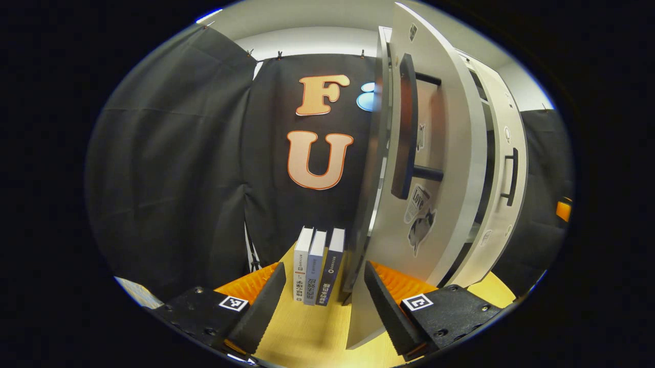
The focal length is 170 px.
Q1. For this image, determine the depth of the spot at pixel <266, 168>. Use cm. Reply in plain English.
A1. Along the camera's viewing axis, the spot at pixel <266, 168> is 84.3cm out.

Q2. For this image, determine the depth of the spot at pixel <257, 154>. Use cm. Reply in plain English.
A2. Along the camera's viewing axis, the spot at pixel <257, 154> is 82.6cm out.

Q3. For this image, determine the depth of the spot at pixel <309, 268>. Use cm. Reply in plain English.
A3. Along the camera's viewing axis, the spot at pixel <309, 268> is 36.9cm out.

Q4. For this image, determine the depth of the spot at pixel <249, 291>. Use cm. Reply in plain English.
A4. Along the camera's viewing axis, the spot at pixel <249, 291> is 8.0cm out.

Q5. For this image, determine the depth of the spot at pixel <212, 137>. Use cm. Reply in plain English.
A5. Along the camera's viewing axis, the spot at pixel <212, 137> is 59.9cm out.

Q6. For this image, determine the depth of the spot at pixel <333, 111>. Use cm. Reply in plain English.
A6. Along the camera's viewing axis, the spot at pixel <333, 111> is 76.4cm out.

